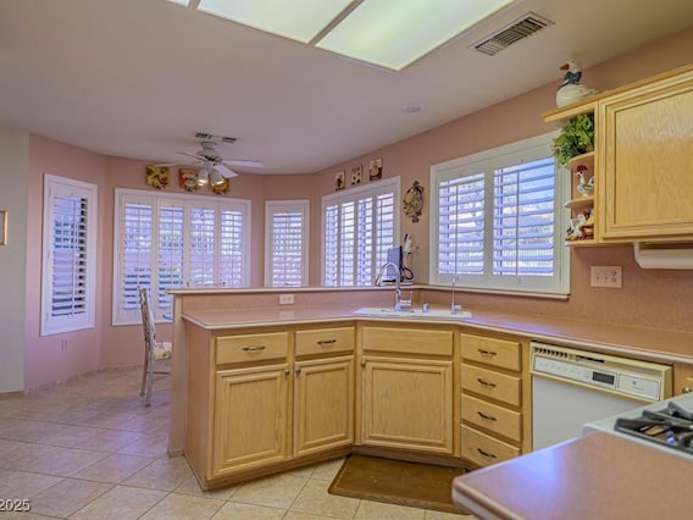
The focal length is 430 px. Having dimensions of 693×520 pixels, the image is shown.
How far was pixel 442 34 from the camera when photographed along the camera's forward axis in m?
2.30

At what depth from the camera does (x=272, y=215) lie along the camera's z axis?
6016mm

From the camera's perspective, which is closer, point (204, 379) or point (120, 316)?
point (204, 379)

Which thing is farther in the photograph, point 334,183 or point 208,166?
point 334,183

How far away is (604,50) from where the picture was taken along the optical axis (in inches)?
95.9

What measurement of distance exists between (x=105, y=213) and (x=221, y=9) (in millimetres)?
3758

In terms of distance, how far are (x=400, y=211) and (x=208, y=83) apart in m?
2.04

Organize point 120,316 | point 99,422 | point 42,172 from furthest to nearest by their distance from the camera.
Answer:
point 120,316, point 42,172, point 99,422

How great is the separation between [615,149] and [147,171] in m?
4.93

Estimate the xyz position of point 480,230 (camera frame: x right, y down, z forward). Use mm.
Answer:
(1028, -230, 3330)

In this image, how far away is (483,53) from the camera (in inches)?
97.5

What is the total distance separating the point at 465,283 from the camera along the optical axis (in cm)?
346

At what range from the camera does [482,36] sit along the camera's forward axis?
7.53 ft

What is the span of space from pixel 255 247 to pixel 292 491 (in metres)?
4.04

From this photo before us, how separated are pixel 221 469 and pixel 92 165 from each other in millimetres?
3990

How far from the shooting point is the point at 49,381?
4.38 m

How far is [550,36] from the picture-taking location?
7.52 feet

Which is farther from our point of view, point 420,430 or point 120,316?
point 120,316

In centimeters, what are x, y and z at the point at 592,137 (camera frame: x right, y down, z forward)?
(133, -66, 233)

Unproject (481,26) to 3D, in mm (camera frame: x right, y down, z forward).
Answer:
(684, -1184, 2195)

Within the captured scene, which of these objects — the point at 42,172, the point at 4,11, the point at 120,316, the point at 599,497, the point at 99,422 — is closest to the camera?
the point at 599,497

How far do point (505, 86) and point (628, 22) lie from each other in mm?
823

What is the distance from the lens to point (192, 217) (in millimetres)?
5593
